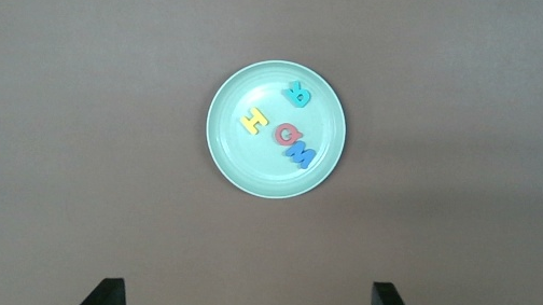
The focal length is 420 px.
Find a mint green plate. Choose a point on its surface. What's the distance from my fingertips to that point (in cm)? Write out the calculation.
Where the fingertips would meet: at (249, 302), depth ≈ 16.4 cm
Mint green plate: at (252, 161), depth ≈ 62.8 cm
Ahead = object depth - fingertip depth = 62.8 - 16.4 = 46.4 cm
Right of the fingertips ≈ -2.5 cm
Down from the fingertips ≈ -3.8 cm
Straight-line distance = sqrt(ahead^2 + right^2 + down^2) = sqrt(46.4^2 + (-2.5)^2 + (-3.8)^2) = 46.6 cm
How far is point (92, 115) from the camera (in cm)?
63.0
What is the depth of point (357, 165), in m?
0.629
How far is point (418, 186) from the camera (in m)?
0.631
